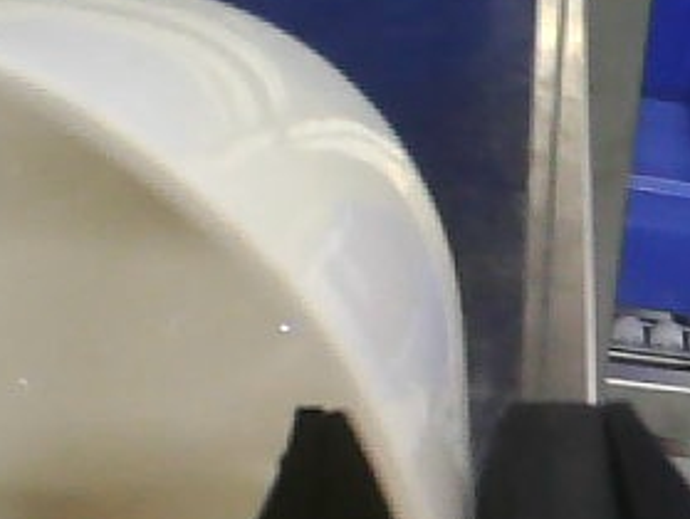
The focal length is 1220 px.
Question: Roughly how far is the spot at (201, 421) from the spot at (13, 105) in the actual scene, in centimeters? A rough figure will do. Tell me briefly.
Answer: Best guess: 5 cm.

Question: Roughly how far is the spot at (268, 169) from the spot at (394, 122) in the actual scene, in centimeters? A rough figure will do. Tell me briefly.
Answer: Best guess: 33 cm.

Question: Roughly how far is the spot at (508, 396) from the spot at (505, 171) in the actual scene, in centimeters? A rough figure will do. Tell me briefly.
Answer: Best guess: 14 cm.

Question: Depth-wise, which is further back, the spot at (201, 421) or the spot at (508, 396)? Tell me briefly.
Answer: It's the spot at (508, 396).

Question: Of the two, the spot at (268, 169) and the spot at (505, 171), which one is farther back? Tell me briefly.
Answer: Looks like the spot at (505, 171).

Question: In this picture, how far from the camera is the spot at (394, 122), in centimeters? A rough figure will do. Tell me briefly.
Answer: The depth is 43 cm.

Question: what depth is the spot at (13, 105) at
I need it in centimeters. A rough figure will do. Tell me briefly.
Answer: It's roughly 16 cm from the lens.

Question: What is the depth value of the spot at (50, 260), in centimeters? A rough figure will do. Tell me briefly.
Answer: 17 cm or so.

